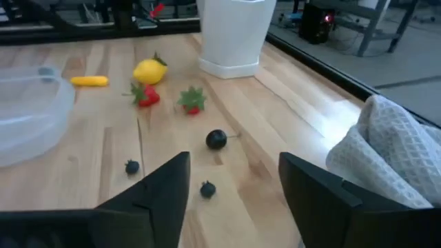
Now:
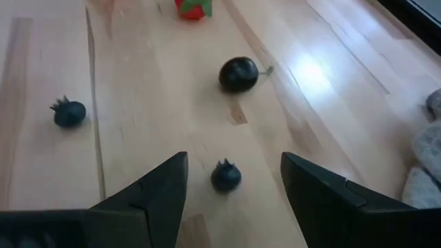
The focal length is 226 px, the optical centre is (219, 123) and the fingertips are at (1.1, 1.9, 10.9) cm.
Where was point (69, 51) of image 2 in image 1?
[130, 139]
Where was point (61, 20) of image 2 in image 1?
[125, 125]
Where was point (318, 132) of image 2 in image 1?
[268, 166]
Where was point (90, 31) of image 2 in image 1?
[139, 128]
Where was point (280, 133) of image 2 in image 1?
[244, 168]
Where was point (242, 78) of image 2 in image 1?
[217, 140]
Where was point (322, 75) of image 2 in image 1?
[275, 133]
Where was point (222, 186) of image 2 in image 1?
[206, 194]
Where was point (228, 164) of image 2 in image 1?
[208, 183]
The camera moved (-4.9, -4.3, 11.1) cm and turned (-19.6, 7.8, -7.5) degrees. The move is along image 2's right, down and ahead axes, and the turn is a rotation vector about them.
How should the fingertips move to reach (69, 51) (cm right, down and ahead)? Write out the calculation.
In image 1: (130, 139)
Lens distortion: small
Without the rotation = (130, 139) rotated by (19.6, -7.8, 7.5) degrees = (91, 43)
Disparity in x = 91 - 69 = 22 px
Pixels from centre = 91 - 219 = -128 px
Depth = (focal length * move right - pixels from centre * move ahead) / disparity = (226 * (-4.9) - (-128) * 11.1) / 22 = (-1107.4 - (-1420.8)) / 22 = 313.4 / 22 = 14.2 cm
Right of the camera = (x - centre x) * depth / focal length = (69 - 219) * 14.2 / 226 = -9.4 cm
Down from the camera = (y - centre y) * depth / focal length = (51 - 123) * 14.2 / 226 = -4.5 cm
From the fingertips = (right, down, depth) - fingertips = (-9.4, -4.5, 14.2) - (1.1, 1.9, 10.9) = (-10.5, -6.4, 3.3) cm
Would closing now pinch that exact spot? no
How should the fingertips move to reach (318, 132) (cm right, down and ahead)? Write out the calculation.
In image 1: (268, 166)
Lens distortion: small
Without the rotation = (268, 166) rotated by (19.6, -7.8, 7.5) degrees = (235, 92)
Disparity in x = 235 - 318 = -83 px
Pixels from centre = 235 - 219 = 16 px
Depth = (focal length * move right - pixels from centre * move ahead) / disparity = (226 * (-4.9) - 16 * 11.1) / (-83) = (-1107.4 - 177.6) / (-83) = -1285 / (-83) = 15.5 cm
Right of the camera = (x - centre x) * depth / focal length = (318 - 219) * 15.5 / 226 = 6.8 cm
Down from the camera = (y - centre y) * depth / focal length = (132 - 123) * 15.5 / 226 = 0.6 cm
From the fingertips = (right, down, depth) - fingertips = (6.8, 0.6, 15.5) - (1.1, 1.9, 10.9) = (5.7, -1.3, 4.6) cm
Would closing now pinch that exact spot? no
